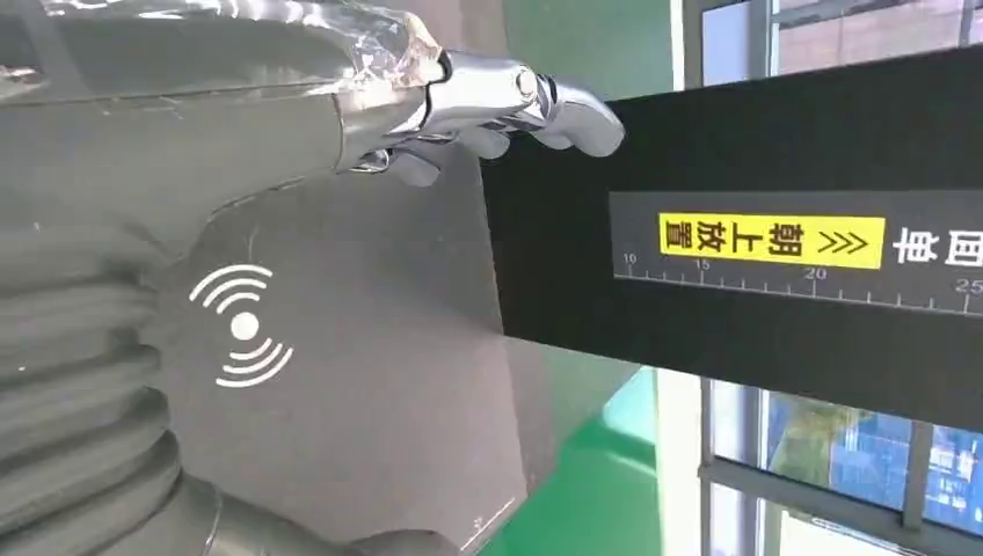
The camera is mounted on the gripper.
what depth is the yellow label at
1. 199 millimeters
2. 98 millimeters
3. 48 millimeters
1

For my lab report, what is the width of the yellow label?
19 millimeters.

